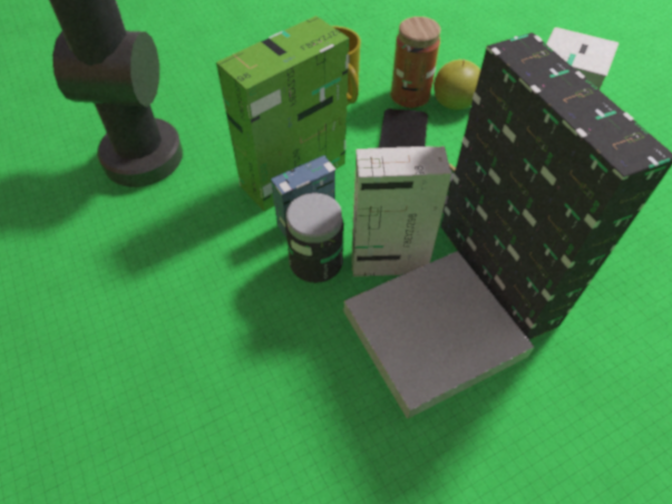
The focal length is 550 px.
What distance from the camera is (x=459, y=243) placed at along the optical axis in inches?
27.93

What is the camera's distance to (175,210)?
0.76 m

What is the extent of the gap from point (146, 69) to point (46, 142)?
10.73 inches

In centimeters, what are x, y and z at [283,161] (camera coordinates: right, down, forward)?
(-6.8, -11.8, 71.1)

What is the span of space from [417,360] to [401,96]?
1.451 ft

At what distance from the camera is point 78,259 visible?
0.71m

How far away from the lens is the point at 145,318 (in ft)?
2.18

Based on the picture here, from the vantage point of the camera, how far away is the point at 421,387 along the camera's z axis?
59.1 cm

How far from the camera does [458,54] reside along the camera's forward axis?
965 millimetres

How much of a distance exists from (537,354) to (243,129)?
1.403 feet

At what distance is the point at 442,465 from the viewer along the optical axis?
1.876 ft

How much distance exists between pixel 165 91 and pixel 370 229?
497mm

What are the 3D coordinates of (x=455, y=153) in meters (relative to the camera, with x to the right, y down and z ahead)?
(0.176, -0.146, 0.825)

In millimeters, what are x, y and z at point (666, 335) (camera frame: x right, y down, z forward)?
(377, 94, 658)

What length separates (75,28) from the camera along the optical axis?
59.8cm

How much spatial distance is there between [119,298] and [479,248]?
444 mm

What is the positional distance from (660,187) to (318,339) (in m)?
0.52

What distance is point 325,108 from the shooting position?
2.288 feet
